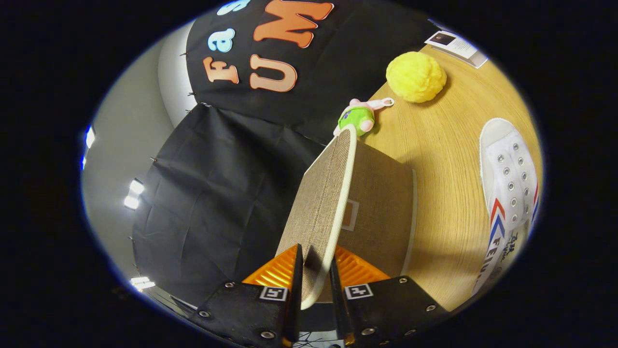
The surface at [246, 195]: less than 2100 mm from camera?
yep
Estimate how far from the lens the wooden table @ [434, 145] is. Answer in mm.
222 mm
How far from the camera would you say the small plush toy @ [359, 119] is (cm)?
44.0 cm
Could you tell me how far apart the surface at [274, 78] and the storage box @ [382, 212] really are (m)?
0.939 m
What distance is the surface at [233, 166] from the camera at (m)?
0.947 m
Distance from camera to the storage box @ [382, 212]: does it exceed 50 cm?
nope
